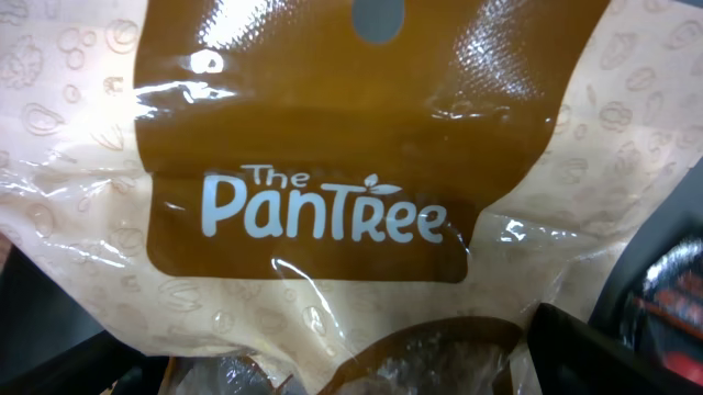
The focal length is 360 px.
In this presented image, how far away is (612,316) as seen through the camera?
0.306 ft

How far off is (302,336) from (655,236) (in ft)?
0.305

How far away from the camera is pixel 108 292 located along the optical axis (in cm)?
7.2

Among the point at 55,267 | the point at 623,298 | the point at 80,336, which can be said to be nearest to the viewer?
the point at 55,267

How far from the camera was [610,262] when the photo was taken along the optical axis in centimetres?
9.2

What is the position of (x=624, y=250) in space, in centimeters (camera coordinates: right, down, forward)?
(7.2, 1.4, 9.3)

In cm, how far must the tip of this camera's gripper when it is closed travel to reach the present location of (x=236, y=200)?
4.5

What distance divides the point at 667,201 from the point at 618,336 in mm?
37

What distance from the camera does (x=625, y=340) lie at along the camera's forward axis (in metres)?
0.091

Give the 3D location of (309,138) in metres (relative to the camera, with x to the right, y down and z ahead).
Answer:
(-0.009, -0.013, 0.079)

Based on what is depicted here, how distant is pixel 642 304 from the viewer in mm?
91

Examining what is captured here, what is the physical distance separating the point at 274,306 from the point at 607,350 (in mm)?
66

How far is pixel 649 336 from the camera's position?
9.0 cm

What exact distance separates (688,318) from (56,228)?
0.147 metres

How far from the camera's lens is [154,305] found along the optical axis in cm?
7.3

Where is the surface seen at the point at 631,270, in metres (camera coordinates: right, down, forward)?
(0.073, 0.019, 0.093)

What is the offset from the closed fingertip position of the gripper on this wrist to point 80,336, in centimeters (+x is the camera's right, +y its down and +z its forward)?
(-8.6, 1.1, 1.8)

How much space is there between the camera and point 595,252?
0.091 metres

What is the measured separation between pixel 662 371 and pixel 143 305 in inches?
3.86

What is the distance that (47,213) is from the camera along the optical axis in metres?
0.072

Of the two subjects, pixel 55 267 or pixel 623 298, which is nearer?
pixel 55 267

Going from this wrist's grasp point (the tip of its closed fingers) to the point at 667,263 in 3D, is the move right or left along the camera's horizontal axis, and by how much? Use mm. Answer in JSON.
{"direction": "right", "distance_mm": 82}

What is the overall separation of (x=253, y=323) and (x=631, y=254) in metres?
0.097

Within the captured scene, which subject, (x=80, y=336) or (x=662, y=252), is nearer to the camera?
(x=662, y=252)

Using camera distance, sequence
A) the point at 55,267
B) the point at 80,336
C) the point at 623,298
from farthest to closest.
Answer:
the point at 80,336 → the point at 623,298 → the point at 55,267

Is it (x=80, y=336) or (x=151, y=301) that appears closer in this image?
(x=151, y=301)

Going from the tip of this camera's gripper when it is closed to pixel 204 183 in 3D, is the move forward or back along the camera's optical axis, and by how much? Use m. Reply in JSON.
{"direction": "back", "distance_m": 0.019}
